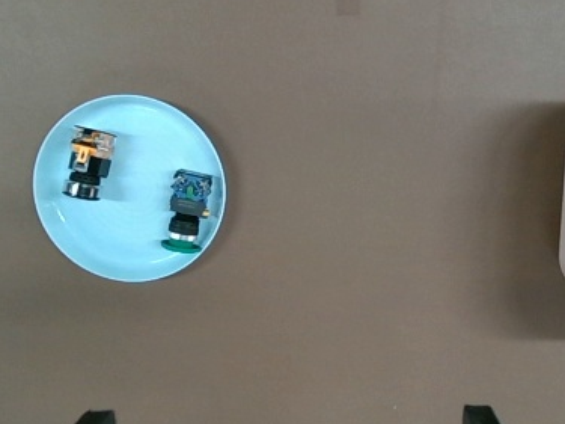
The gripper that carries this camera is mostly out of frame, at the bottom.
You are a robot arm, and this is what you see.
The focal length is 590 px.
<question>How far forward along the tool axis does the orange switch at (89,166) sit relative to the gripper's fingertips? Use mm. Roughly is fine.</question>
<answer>The orange switch at (89,166): 387 millimetres.</answer>
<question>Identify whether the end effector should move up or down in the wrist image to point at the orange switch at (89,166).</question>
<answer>Up, toward the orange switch at (89,166).</answer>
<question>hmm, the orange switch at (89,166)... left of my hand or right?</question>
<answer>Going by the photo, left.</answer>
